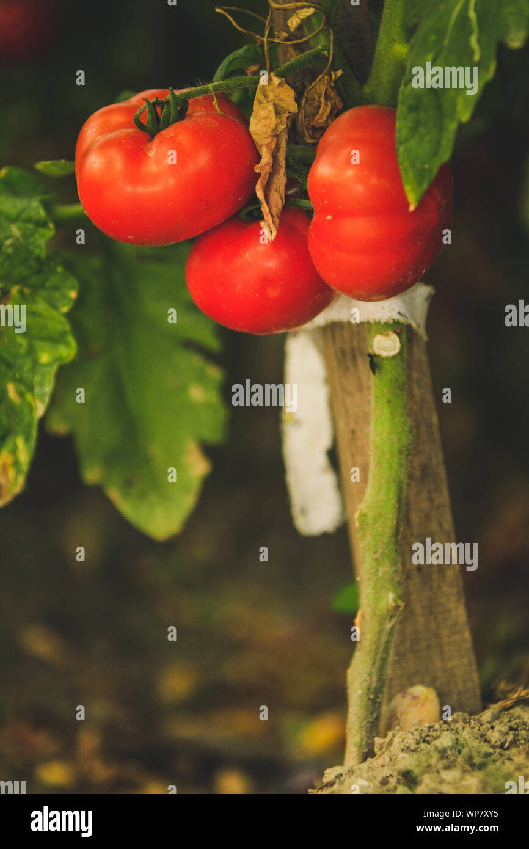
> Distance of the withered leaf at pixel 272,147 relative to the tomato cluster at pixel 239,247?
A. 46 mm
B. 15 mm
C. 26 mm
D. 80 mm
A
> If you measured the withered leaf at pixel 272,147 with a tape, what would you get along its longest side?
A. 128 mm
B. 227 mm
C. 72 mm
C
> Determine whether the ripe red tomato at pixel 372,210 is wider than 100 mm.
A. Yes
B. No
B
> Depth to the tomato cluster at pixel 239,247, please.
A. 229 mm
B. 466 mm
B
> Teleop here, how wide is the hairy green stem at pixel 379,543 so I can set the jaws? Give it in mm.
17 mm
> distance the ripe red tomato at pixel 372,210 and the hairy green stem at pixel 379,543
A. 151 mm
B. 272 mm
A
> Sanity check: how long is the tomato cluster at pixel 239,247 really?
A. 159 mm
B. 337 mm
A
